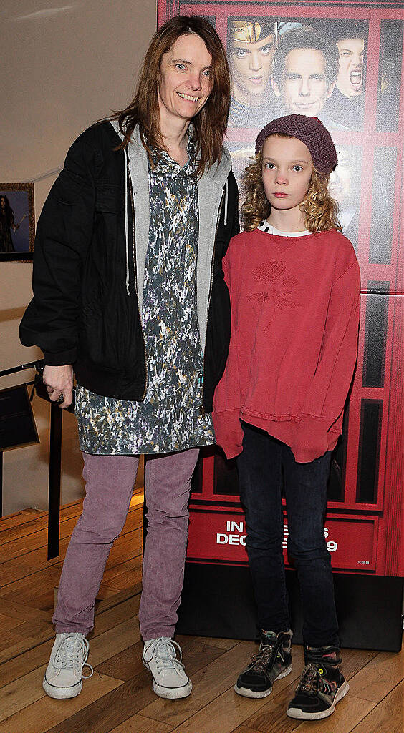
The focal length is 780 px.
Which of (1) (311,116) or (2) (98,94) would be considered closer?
(1) (311,116)

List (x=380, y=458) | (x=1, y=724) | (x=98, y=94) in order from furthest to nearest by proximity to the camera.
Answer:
(x=98, y=94) → (x=380, y=458) → (x=1, y=724)

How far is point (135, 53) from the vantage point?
434 centimetres

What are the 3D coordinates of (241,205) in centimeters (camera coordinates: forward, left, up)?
(201, -10, 42)

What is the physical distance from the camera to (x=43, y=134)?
4.79m

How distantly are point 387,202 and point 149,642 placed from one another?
4.15 feet

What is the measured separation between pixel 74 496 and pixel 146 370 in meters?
3.28

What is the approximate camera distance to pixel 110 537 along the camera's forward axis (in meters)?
1.82

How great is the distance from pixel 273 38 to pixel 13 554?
1.95 m

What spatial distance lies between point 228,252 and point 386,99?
1.86 ft

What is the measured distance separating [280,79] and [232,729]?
1565 mm

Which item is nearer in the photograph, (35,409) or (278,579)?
(278,579)

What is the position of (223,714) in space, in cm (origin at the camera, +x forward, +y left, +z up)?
(179, -5, -80)

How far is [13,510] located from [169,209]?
154 inches

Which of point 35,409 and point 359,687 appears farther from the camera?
point 35,409

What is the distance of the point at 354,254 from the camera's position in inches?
71.7

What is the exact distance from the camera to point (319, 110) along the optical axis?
1980 mm

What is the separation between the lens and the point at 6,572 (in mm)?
2641

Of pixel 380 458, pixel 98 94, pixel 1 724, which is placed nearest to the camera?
pixel 1 724

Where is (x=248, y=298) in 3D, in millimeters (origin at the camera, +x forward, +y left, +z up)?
(1821, -110, 160)

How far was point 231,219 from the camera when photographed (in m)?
1.92

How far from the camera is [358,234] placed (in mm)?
2008

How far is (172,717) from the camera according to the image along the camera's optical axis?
176 centimetres
